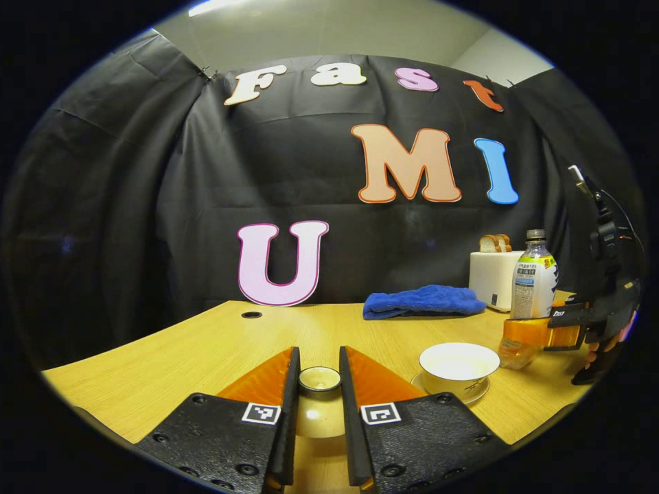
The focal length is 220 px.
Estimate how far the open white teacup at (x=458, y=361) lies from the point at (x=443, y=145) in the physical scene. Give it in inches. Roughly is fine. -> 33 inches
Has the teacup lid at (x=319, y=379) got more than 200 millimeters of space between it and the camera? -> nope
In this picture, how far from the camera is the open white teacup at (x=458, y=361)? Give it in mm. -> 169 millimeters
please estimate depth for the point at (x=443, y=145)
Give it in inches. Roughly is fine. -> 27 inches
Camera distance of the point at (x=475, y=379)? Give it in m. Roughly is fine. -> 0.13 meters
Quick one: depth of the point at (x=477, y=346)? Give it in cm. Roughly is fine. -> 18 centimeters
